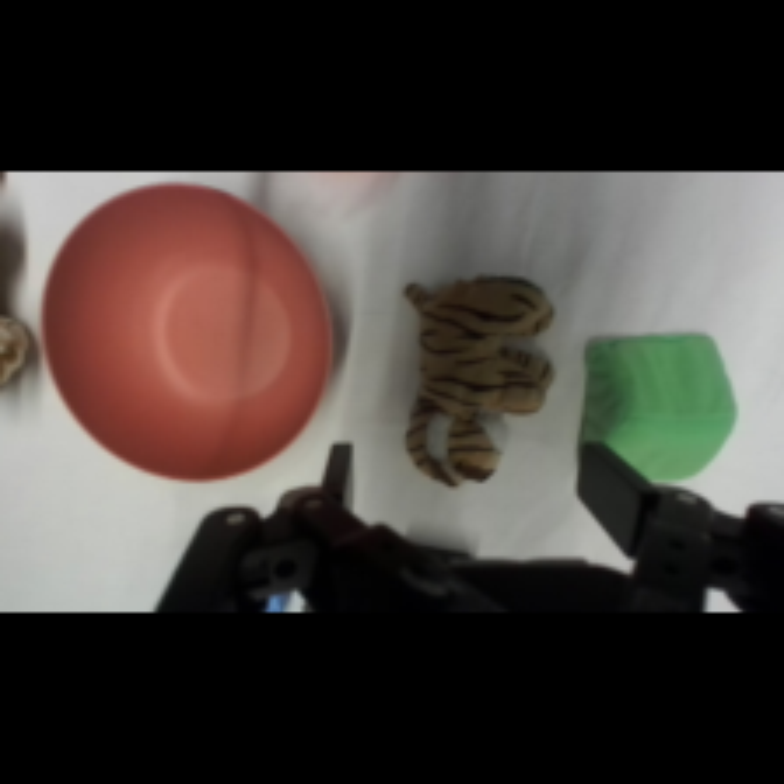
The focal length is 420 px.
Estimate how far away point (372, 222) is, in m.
0.291
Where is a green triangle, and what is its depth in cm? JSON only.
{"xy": [656, 404], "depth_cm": 25.9}
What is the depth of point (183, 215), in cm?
26.1
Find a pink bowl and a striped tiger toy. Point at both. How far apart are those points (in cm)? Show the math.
Pink bowl: pixel (187, 334), depth ≈ 30.9 cm
Striped tiger toy: pixel (477, 376), depth ≈ 24.6 cm
Difference across the image ≈ 20.2 cm
Depth difference = 30.9 - 24.6 = 6.3 cm
Straight-line distance = sqrt(difference across the image^2 + depth difference^2) = sqrt(20.2^2 + 6.3^2) = 21.2 cm
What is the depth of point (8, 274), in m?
0.312
